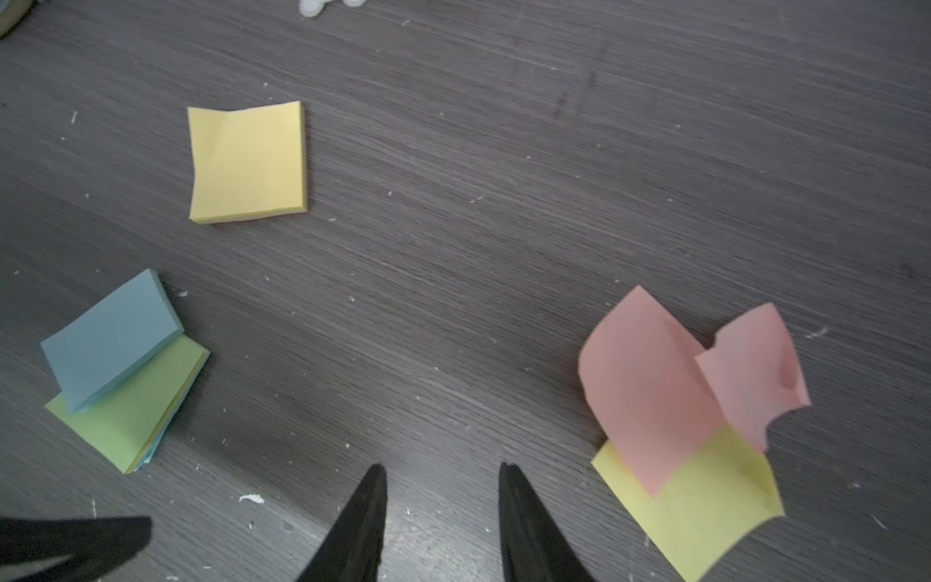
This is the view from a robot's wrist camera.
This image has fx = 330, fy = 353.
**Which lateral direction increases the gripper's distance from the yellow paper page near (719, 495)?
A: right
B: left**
B

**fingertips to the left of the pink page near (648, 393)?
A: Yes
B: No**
A

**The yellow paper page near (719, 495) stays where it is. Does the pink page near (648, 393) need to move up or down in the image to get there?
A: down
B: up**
A

